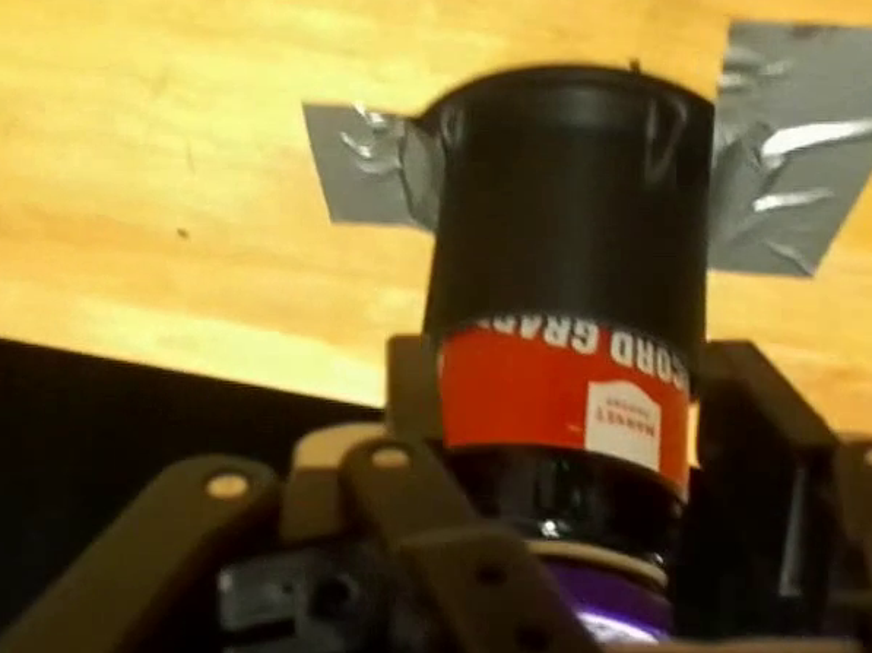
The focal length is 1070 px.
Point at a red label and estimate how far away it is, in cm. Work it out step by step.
Pixel: (551, 379)
Edges: (557, 446), (581, 320)
Size in the image = √((581 - 557)² + (446 - 320)²) = 128 px
Real size ≈ 3.3 cm
Distance from the camera = focal length × real size / size in the image = 1070 × 3.3 / 128 = 27.6 cm
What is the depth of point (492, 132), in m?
0.295
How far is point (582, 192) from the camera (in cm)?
28.2
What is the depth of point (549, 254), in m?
0.275
